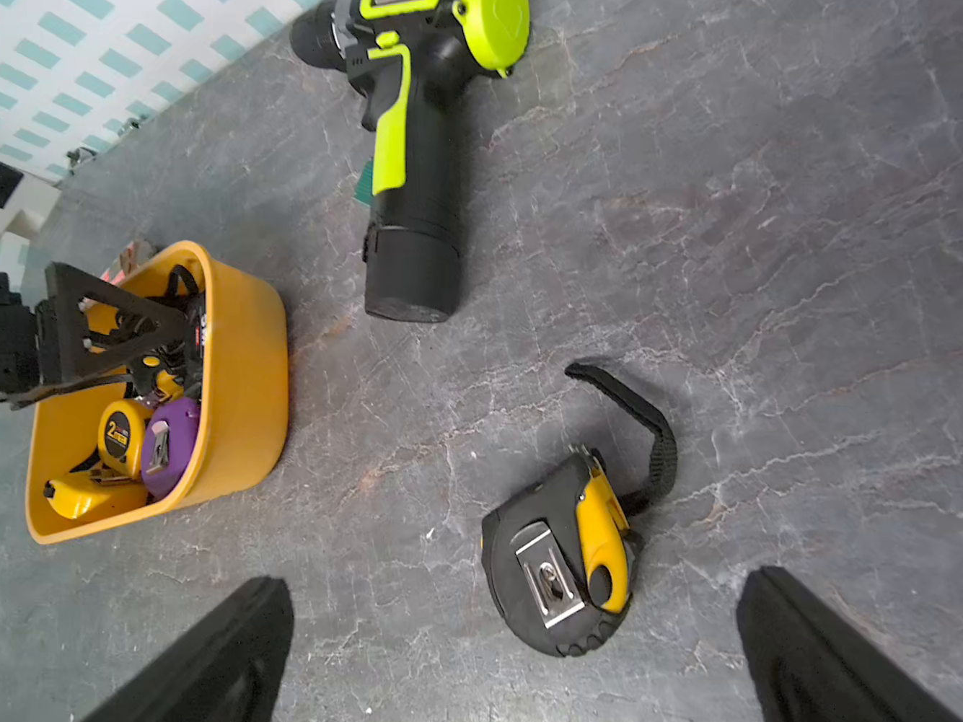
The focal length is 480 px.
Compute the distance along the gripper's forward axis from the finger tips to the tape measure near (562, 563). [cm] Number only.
7.0
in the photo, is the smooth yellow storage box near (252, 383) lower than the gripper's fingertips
No.
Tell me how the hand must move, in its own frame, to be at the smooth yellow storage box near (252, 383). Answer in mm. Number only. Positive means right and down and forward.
-169, 74, 199
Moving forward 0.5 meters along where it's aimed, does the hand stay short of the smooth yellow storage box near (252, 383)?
No.
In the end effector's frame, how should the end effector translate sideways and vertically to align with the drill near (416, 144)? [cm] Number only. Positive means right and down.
-5.4, -5.8
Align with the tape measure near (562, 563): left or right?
right
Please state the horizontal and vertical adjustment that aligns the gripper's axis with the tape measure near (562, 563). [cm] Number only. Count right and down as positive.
1.8, 7.0
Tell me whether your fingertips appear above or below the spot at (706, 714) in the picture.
Above.
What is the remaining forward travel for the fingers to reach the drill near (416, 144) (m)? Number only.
0.212
